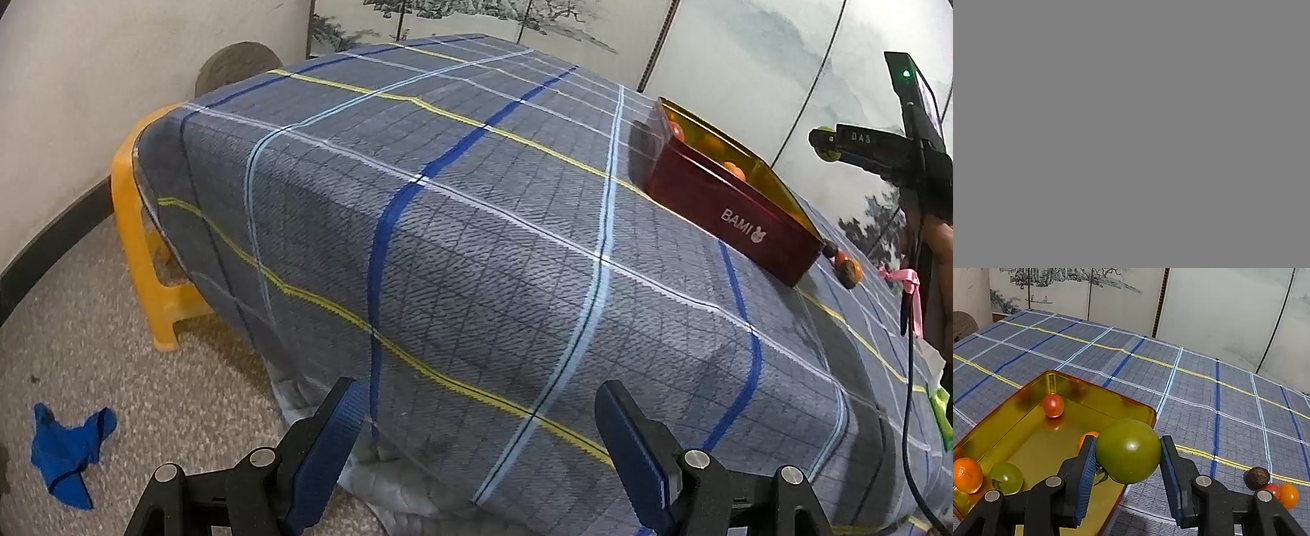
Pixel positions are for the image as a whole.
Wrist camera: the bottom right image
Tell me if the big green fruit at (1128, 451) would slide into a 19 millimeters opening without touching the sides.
Nope.

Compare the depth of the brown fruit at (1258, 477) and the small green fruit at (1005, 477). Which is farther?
The brown fruit.

